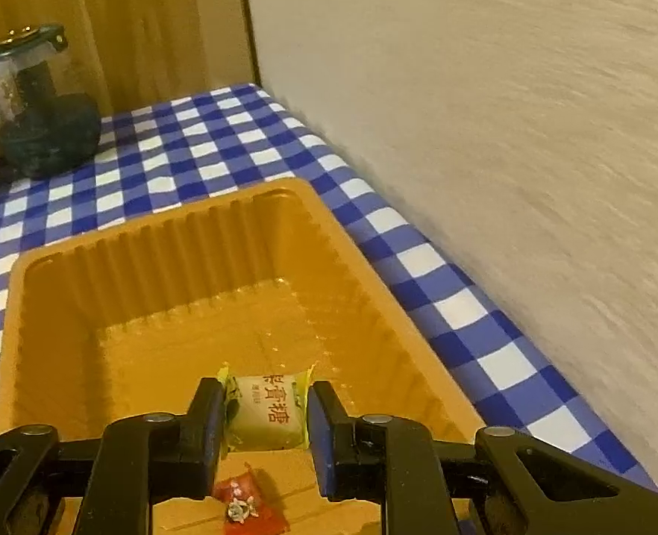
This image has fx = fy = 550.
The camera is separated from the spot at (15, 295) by 12.3 inches.
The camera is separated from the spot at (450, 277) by 15.2 inches.
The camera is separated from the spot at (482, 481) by 3.4 inches.
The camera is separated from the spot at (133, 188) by 21.1 inches.
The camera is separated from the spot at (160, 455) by 3.5 inches.
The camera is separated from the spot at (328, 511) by 10.2 inches.
